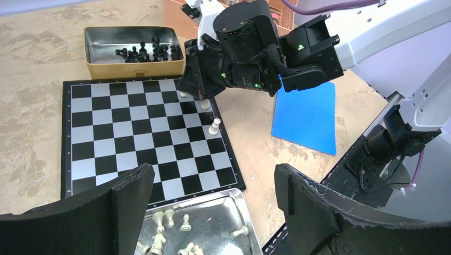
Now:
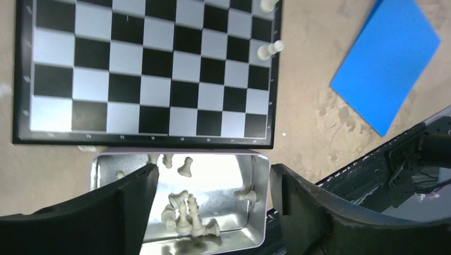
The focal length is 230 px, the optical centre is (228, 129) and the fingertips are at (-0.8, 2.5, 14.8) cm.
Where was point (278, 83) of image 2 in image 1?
[232, 145]
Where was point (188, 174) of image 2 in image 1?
[188, 226]
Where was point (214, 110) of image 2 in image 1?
[192, 174]
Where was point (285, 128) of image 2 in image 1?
[252, 173]
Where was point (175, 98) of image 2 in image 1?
[163, 174]
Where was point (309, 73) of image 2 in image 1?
[253, 132]
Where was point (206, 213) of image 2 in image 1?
out of view
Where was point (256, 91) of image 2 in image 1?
[217, 153]
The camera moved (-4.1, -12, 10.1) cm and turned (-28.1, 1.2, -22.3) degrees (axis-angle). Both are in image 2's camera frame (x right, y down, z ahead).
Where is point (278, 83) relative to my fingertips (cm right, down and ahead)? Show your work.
In image 1: (232, 145)
Lens distortion: small
Corrected for the turn = (232, 145) rotated by (28.1, -1.2, 22.3) degrees = (244, 29)
Shift in y = 29 - 83 = -54 px
Pixels from centre = 29 - 129 = -100 px
Depth = (focal length · move down - pixels from centre · move ahead) / shift = (230 · (-12) - (-100) · 10.1) / (-54) = (-2760 - (-1010)) / (-54) = -1750 / (-54) = 32.4 cm
Right of the camera = (x - centre x) · depth / focal length = (278 - 228) · 32.4 / 230 = 7.0 cm
Down from the camera = (y - centre y) · depth / focal length = (83 - 129) · 32.4 / 230 = -6.5 cm
From the fingertips = (right, down, depth) - fingertips = (7.0, -6.5, 32.4) - (-0.8, 2.5, 14.8) = (7.8, -9.0, 17.6) cm
If I closed now, would that point be between the fingertips? no
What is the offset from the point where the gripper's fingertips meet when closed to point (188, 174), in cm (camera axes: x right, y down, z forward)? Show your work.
In image 1: (188, 226)
Lens distortion: small
Corrected for the turn = (188, 226) rotated by (28.1, -1.2, 22.3) degrees = (175, 89)
Shift in y = 89 - 174 = -85 px
Pixels from centre = 89 - 129 = -40 px
Depth = (focal length · move down - pixels from centre · move ahead) / shift = (230 · (-12) - (-40) · 10.1) / (-85) = (-2760 - (-404)) / (-85) = -2356 / (-85) = 27.7 cm
Right of the camera = (x - centre x) · depth / focal length = (188 - 228) · 27.7 / 230 = -4.8 cm
Down from the camera = (y - centre y) · depth / focal length = (174 - 129) · 27.7 / 230 = 5.4 cm
From the fingertips = (right, down, depth) - fingertips = (-4.8, 5.4, 27.7) - (-0.8, 2.5, 14.8) = (-4.0, 2.9, 12.9) cm
If I closed now, would that point be between the fingertips? no
